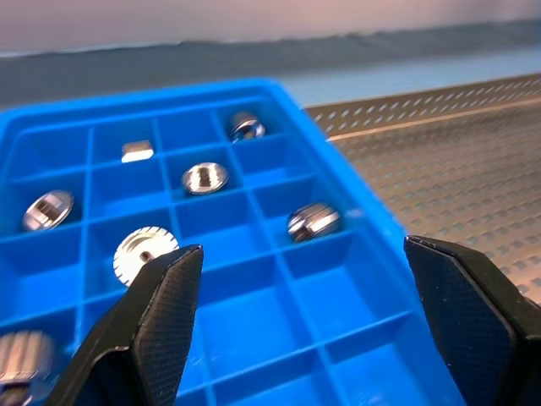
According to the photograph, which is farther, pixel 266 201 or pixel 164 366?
pixel 266 201

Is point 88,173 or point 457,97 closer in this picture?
point 88,173

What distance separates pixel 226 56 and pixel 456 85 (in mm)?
336

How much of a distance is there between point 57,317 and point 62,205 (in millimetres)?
80

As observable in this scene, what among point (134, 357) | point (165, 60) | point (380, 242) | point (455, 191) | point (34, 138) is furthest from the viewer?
point (165, 60)

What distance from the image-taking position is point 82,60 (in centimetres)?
44.7

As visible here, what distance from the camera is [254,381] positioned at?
16.3cm

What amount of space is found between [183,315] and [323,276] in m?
0.16

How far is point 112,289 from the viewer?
20.6 centimetres

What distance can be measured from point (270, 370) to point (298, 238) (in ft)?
0.30

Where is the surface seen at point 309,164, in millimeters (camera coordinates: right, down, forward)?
(29, -31, 250)

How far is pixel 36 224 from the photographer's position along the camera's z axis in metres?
0.21

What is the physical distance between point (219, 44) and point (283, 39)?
0.11 m

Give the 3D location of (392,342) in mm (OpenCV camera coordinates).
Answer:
(71, 80, 195)

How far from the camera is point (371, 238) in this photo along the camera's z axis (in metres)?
0.20

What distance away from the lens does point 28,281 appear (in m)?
0.21

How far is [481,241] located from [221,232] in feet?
0.83

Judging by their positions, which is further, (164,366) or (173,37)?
(173,37)

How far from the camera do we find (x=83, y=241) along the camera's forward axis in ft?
0.64

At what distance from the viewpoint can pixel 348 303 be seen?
8.53 inches

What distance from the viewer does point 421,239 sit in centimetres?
9.3

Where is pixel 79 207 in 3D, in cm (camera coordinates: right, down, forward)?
(-13.5, 0.1, 23.3)

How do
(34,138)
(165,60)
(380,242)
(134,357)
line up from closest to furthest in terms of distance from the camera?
(134,357)
(380,242)
(34,138)
(165,60)
